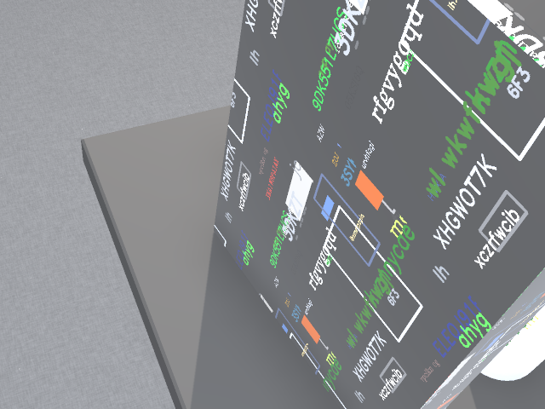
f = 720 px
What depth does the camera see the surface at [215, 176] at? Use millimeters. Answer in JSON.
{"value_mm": 541}
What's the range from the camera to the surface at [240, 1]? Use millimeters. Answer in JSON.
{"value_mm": 1701}
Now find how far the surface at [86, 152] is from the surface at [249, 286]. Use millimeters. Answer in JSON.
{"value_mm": 163}
